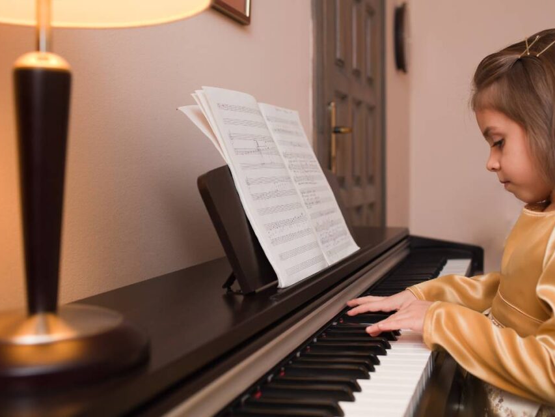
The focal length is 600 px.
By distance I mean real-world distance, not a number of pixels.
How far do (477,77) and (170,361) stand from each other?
1.04 metres

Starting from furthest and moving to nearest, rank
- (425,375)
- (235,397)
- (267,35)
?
(267,35)
(425,375)
(235,397)

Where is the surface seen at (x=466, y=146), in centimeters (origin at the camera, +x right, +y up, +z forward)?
(153, 50, 478)

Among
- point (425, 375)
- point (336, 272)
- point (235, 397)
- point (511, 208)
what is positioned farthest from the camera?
point (511, 208)

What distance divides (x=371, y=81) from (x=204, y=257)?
239cm

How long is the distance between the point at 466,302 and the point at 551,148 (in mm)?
541

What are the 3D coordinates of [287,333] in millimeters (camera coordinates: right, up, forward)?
(18, -230, 1092)

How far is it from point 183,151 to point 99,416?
44.0 inches

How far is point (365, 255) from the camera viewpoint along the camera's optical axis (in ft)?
5.66

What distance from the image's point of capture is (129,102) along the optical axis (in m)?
1.45

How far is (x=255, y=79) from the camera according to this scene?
2.12 meters

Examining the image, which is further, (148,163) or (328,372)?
(148,163)

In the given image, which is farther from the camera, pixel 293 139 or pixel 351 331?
pixel 293 139

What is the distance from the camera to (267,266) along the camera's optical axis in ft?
4.08

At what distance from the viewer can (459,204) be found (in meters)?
4.85

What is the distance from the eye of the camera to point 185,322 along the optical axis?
38.3 inches

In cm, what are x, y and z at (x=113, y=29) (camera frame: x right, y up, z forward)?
(-38, 42, 141)

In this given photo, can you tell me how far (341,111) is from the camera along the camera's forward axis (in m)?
3.15

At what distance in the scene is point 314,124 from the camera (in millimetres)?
2771

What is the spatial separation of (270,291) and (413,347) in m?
0.31

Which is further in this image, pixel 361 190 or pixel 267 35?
pixel 361 190

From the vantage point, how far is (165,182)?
1.57 meters

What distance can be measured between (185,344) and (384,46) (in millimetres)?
3604
